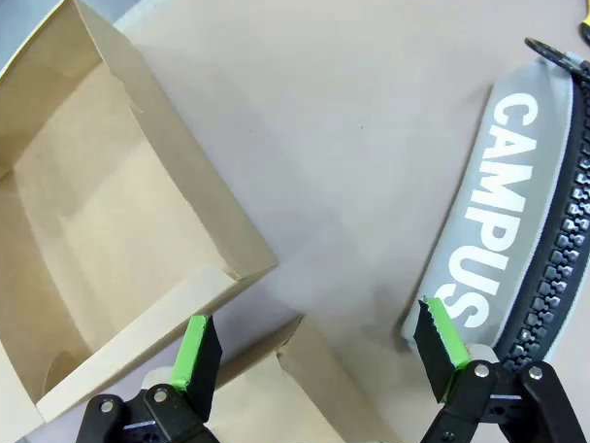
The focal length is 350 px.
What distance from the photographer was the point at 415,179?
23.6 centimetres

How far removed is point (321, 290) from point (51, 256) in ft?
0.79

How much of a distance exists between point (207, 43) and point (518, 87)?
9.57 inches

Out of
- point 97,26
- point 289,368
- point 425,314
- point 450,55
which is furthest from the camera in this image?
point 450,55

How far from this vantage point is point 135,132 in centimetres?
26.0

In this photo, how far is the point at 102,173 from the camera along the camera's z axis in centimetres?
26.2

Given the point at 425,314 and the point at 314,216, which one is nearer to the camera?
the point at 425,314

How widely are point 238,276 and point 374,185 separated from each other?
12.7 cm

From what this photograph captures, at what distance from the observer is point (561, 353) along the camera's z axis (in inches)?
8.32

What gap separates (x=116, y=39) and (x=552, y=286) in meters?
0.34

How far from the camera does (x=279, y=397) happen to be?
0.16 meters

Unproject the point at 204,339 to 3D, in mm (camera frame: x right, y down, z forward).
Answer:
(-33, 43, 120)

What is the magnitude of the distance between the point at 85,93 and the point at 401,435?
15.44 inches

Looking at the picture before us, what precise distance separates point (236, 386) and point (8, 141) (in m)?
0.30

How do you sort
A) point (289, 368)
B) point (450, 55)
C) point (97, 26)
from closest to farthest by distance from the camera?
point (289, 368)
point (97, 26)
point (450, 55)

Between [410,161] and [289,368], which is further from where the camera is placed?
[410,161]

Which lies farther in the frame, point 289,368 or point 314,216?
point 314,216

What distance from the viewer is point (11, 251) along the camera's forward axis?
237 mm

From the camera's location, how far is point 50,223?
0.879 feet

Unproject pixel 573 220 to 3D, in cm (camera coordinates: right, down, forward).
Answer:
(14.5, -0.1, 14.3)

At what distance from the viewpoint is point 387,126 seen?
0.24 m

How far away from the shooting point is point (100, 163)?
26.3cm

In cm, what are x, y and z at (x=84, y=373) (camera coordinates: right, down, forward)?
(-11.7, 8.4, 15.9)
